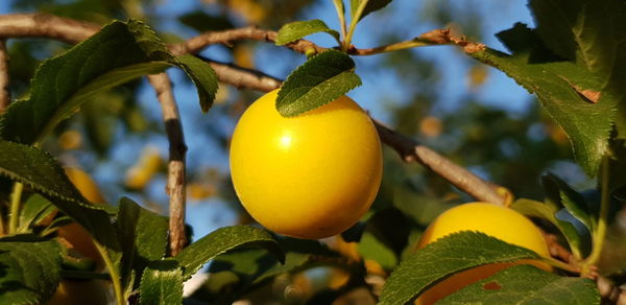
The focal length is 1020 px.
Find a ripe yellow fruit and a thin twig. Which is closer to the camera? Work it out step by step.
Ripe yellow fruit: pixel (306, 166), depth ≈ 19.0 cm
Thin twig: pixel (173, 161), depth ≈ 21.1 cm
Depths: 19.0 < 21.1
Closer: ripe yellow fruit
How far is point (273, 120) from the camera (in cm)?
19.3
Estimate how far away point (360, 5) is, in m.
0.209
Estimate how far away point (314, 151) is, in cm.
19.0
